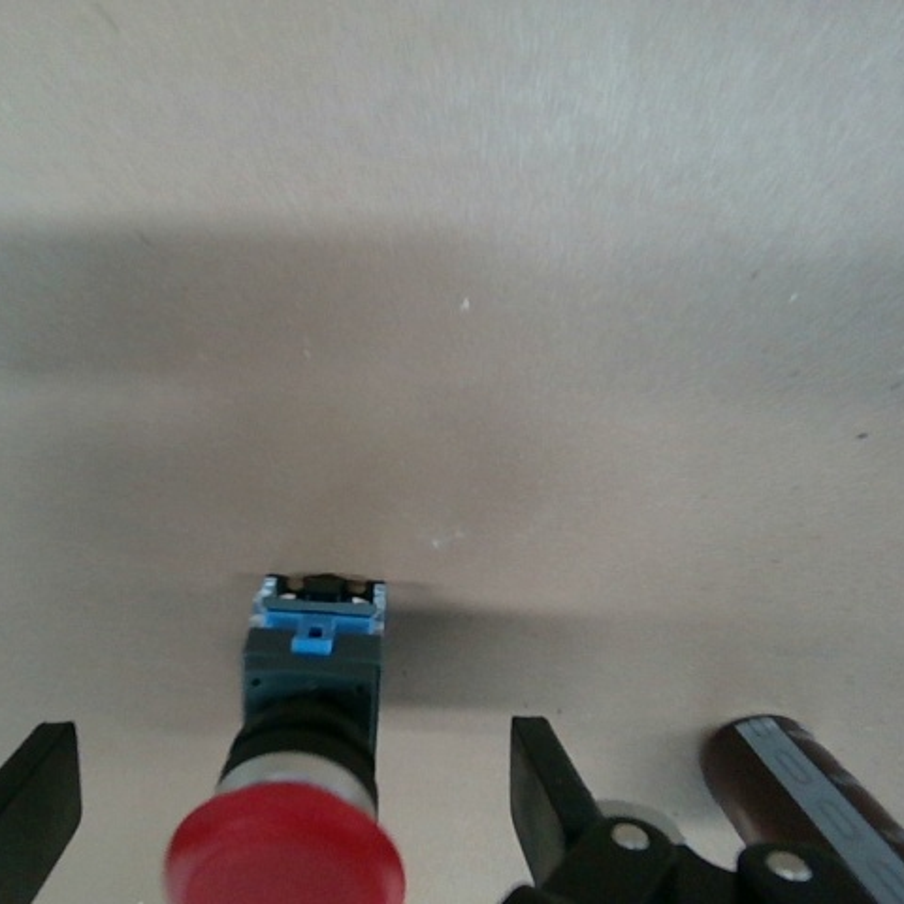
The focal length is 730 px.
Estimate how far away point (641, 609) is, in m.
0.18
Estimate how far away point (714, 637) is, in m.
0.18
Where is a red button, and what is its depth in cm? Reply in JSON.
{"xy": [277, 842], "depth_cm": 10.8}
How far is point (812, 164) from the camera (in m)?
0.14
